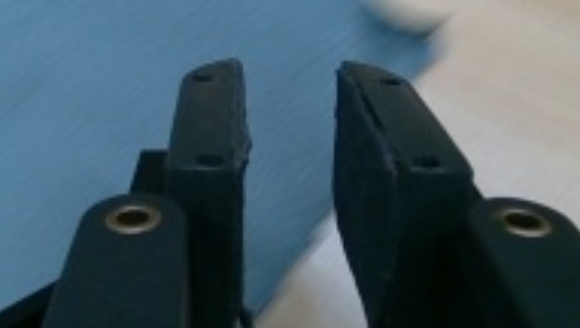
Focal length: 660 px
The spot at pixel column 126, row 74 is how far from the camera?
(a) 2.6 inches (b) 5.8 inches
b
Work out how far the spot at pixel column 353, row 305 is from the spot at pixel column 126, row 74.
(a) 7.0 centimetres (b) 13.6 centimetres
a
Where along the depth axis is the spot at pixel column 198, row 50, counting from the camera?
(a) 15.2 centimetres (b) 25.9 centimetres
a
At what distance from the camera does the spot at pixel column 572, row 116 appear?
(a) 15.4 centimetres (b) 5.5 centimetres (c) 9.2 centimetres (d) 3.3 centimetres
a
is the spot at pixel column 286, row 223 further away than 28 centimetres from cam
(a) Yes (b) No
b
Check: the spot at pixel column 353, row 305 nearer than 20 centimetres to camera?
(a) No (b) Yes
b
